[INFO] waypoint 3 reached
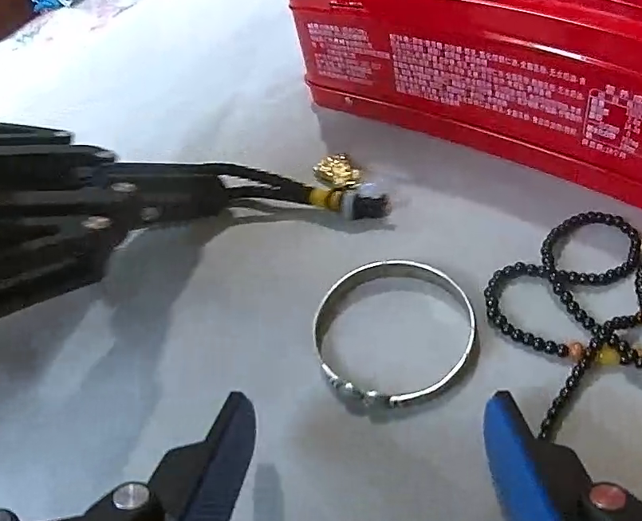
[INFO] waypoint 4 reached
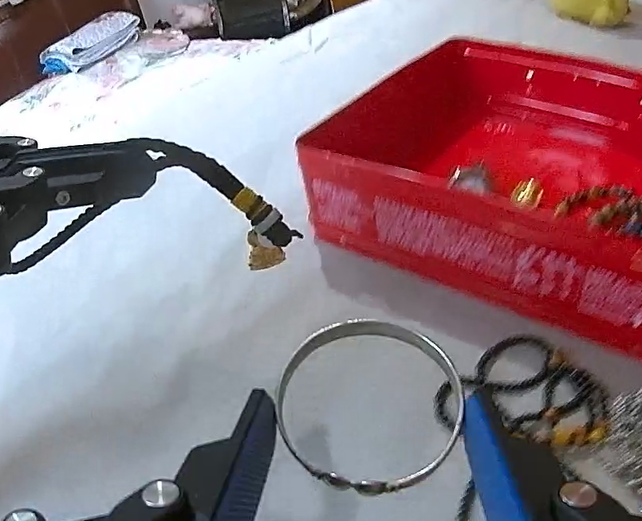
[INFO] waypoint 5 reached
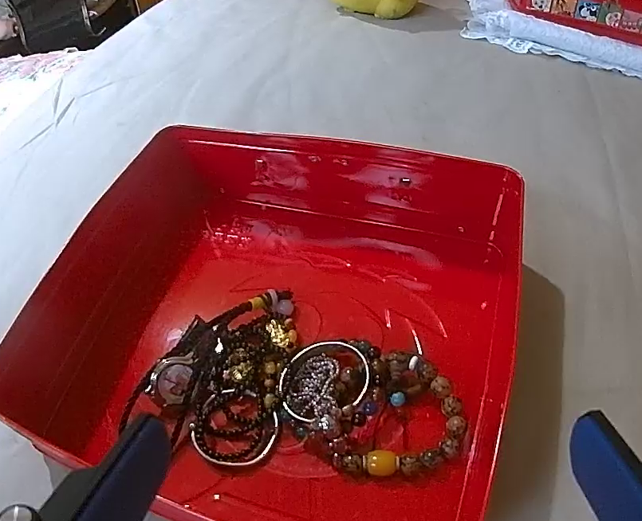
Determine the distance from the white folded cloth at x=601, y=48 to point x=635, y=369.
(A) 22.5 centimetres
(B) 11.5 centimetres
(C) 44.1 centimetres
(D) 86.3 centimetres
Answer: (C)
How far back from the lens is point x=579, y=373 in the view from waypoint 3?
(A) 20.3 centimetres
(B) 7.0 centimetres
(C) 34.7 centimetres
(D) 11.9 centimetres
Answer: (D)
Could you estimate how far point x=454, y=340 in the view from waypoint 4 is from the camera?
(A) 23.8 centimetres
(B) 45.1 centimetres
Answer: (A)
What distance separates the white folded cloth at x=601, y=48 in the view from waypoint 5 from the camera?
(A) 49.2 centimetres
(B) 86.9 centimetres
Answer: (A)
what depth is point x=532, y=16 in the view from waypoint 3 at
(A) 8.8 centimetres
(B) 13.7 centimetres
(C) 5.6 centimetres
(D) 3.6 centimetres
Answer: (B)
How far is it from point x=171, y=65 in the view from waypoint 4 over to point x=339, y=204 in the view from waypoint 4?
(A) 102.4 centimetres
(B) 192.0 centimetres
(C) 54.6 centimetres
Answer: (B)
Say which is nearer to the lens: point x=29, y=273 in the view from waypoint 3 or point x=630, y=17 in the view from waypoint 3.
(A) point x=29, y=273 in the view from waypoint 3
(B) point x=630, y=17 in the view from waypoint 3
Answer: (A)
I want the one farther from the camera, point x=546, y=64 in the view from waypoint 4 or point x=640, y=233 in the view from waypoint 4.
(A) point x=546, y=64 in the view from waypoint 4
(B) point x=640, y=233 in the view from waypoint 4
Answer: (A)
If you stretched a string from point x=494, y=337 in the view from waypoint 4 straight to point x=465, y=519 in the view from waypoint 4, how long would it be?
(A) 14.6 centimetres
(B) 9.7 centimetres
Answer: (B)
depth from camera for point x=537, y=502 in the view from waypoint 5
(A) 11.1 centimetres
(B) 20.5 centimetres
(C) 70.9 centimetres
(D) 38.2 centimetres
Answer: (B)
